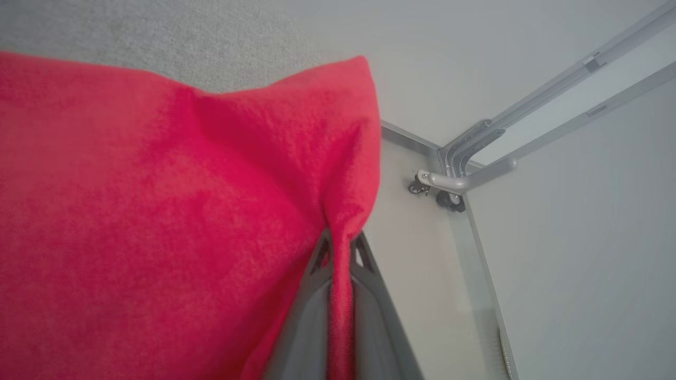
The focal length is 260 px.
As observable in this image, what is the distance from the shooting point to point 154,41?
0.155 m

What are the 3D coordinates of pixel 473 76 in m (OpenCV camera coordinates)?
(0.328, -0.273, 0.627)

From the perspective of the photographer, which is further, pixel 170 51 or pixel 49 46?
pixel 170 51

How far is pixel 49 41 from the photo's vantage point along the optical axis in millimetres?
120

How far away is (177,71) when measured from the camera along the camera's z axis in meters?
0.154

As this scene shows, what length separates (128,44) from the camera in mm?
144

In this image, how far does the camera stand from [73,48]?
4.93 inches

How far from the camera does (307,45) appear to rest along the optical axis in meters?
0.258

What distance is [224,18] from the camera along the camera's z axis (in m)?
0.202

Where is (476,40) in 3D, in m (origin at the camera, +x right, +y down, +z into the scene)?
(0.307, -0.329, 0.570)

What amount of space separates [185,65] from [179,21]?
0.042 metres

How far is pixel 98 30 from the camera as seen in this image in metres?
0.137

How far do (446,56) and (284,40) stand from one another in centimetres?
50.6

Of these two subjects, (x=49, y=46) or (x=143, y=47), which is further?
(x=143, y=47)

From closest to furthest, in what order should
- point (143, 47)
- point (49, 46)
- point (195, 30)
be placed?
point (49, 46) < point (143, 47) < point (195, 30)

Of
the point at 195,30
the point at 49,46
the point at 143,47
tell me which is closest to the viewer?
the point at 49,46

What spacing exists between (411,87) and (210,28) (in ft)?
1.899

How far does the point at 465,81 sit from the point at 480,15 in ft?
0.489

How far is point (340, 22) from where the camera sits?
0.527 metres

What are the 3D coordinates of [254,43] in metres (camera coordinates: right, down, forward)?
(-0.066, -0.116, 0.207)

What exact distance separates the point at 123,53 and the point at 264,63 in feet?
0.302

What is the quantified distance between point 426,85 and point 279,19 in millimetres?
515

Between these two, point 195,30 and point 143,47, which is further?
point 195,30
